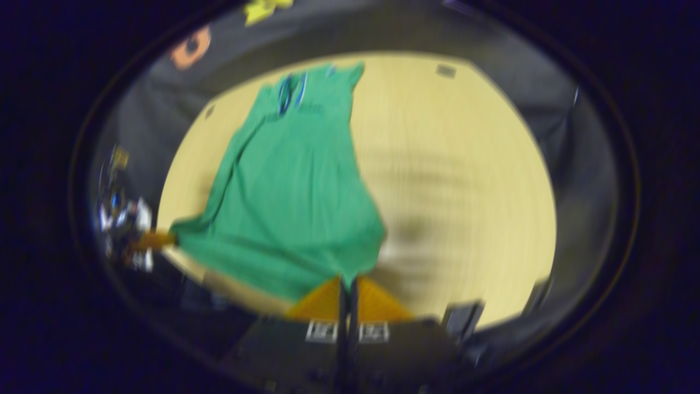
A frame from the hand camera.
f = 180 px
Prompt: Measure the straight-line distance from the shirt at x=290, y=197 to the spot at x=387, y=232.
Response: 14.4 cm

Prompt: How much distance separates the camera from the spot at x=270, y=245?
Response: 22.3 cm

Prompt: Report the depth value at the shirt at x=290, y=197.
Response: 24.0 cm

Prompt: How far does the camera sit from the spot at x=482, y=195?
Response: 19.3 cm

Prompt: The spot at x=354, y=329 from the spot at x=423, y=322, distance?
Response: 3.5 cm

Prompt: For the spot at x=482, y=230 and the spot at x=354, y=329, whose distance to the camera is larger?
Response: the spot at x=482, y=230

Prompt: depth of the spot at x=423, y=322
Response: 6.1 cm

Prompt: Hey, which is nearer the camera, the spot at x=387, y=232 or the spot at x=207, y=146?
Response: the spot at x=387, y=232

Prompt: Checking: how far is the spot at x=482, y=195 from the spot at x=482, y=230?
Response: 5.5 cm

